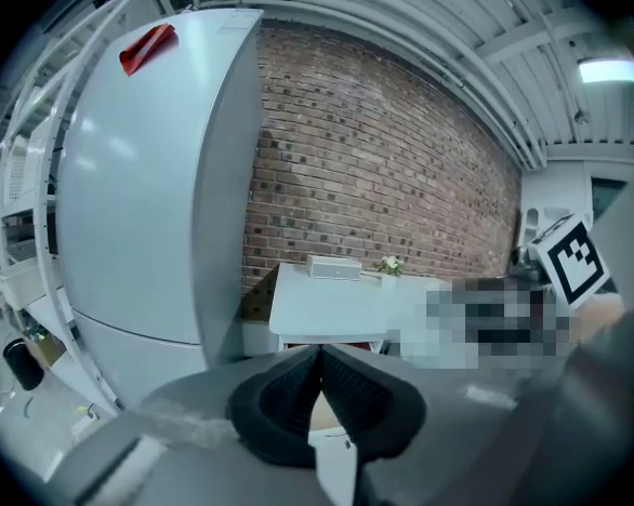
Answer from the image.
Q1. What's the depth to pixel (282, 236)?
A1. Roughly 85.9 centimeters

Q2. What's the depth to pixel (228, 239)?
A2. Roughly 50.9 centimeters

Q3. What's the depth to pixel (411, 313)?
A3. Roughly 50.9 centimeters

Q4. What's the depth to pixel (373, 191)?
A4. Roughly 91.5 centimeters

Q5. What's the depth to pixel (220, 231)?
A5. Roughly 40.8 centimeters

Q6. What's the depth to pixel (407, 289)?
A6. Roughly 76.2 centimeters

